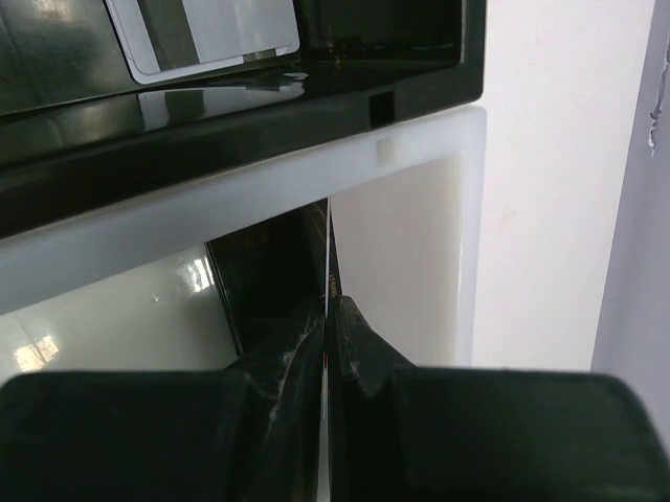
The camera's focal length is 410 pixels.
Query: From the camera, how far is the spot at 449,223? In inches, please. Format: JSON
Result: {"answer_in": 4.8}
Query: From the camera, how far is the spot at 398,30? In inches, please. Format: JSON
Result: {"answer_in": 4.4}
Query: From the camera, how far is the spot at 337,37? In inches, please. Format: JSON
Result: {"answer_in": 5.3}
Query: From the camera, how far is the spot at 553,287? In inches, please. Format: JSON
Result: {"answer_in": 13.8}
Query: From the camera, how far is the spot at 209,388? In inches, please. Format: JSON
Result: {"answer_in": 1.3}
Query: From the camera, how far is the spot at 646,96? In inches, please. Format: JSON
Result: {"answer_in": 12.9}
